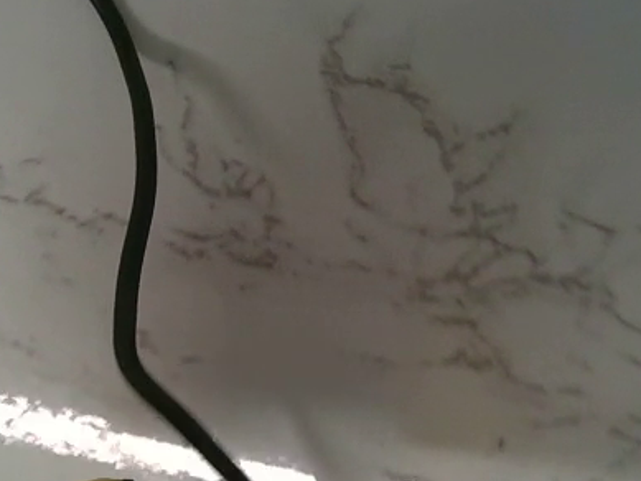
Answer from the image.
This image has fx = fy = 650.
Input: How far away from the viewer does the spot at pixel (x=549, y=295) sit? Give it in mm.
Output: The spot at pixel (x=549, y=295) sits about 103 millimetres away.
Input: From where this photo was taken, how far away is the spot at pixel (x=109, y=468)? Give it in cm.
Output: It's roughly 10.9 centimetres from the lens.
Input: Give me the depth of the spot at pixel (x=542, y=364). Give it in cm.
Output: Close to 10.5 centimetres.
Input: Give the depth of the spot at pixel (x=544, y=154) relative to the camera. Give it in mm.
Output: It's about 99 millimetres away.
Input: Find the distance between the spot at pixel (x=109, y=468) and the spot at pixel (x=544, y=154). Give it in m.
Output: Best guess: 0.088 metres.
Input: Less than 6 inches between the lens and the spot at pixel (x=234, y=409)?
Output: Yep
